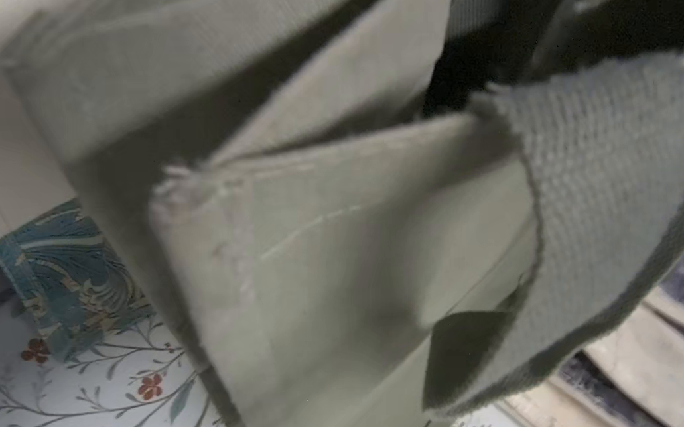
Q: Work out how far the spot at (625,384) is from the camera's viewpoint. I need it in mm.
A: 289 mm.
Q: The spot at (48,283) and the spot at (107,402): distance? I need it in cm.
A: 8.1 cm.
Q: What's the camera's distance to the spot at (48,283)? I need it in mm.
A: 255 mm.
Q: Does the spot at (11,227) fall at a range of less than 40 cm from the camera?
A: Yep.
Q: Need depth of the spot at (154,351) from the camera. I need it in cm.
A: 30.1 cm.
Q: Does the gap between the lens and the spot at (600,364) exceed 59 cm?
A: Nope.
